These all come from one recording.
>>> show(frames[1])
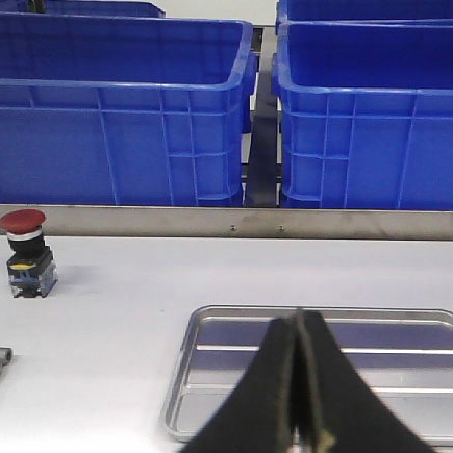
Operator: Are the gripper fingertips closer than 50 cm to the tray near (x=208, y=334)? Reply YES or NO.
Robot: YES
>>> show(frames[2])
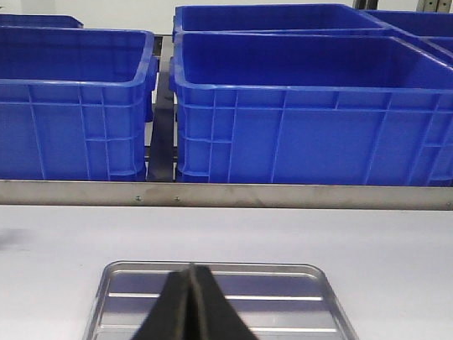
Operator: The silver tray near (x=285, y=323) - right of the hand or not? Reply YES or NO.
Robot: YES
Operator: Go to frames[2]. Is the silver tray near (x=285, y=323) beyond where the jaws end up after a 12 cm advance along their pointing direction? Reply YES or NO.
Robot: YES
